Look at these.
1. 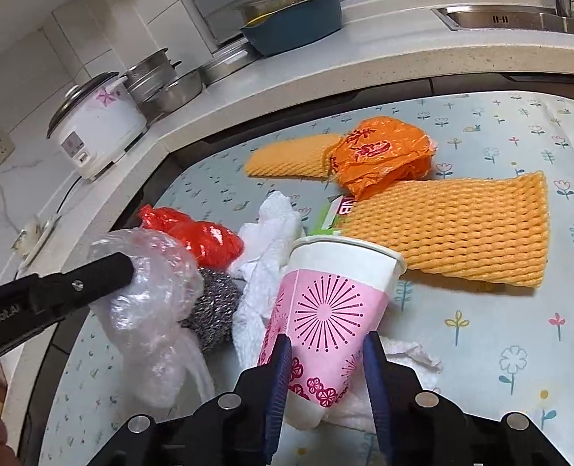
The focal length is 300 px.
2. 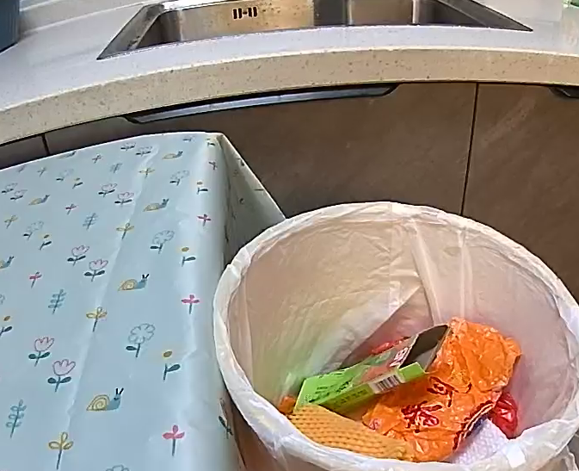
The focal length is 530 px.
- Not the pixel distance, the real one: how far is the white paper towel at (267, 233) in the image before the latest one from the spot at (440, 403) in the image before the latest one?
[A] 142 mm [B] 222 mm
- B
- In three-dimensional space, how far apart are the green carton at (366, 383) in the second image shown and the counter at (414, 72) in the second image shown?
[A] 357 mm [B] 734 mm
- A
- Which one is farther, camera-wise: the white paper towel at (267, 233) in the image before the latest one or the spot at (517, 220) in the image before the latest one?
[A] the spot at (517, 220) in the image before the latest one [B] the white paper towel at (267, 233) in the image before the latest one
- B
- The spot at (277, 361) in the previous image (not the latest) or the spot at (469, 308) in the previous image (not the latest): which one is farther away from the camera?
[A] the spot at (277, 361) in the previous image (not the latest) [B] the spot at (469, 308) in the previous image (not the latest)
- B
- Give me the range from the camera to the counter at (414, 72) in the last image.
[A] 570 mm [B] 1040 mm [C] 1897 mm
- A
